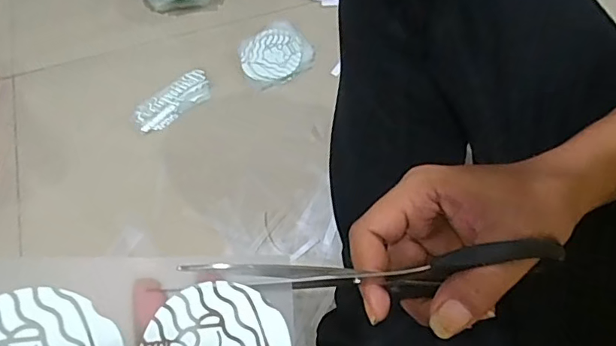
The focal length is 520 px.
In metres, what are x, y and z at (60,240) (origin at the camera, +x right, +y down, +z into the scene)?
(-0.295, 0.081, 0.609)

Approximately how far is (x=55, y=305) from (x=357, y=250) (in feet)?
0.505

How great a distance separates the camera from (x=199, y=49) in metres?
0.710

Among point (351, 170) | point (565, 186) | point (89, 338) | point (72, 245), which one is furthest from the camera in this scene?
point (72, 245)

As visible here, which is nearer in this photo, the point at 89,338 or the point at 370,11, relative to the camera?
the point at 89,338

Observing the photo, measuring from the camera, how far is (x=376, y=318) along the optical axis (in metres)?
0.276

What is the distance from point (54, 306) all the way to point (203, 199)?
42.9 cm

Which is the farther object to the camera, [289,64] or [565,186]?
[289,64]

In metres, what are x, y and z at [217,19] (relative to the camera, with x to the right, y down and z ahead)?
(-0.127, -0.216, 0.735)

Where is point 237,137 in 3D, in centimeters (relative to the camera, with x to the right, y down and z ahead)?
(-9.0, -4.5, 66.1)

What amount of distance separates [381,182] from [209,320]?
0.255 m

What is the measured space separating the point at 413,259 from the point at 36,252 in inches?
19.15

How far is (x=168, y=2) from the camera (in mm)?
715

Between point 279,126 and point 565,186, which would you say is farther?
point 279,126

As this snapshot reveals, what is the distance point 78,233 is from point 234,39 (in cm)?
32.9

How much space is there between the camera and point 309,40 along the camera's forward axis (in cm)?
71.0

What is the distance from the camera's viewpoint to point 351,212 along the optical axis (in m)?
0.467

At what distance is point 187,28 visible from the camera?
0.727 meters

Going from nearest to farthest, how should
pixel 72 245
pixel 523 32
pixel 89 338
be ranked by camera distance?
pixel 89 338 < pixel 523 32 < pixel 72 245

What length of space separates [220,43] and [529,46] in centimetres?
44.0

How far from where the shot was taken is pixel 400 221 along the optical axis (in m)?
0.290

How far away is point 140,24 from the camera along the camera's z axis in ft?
2.391

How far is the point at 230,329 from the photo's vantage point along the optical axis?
23.0cm
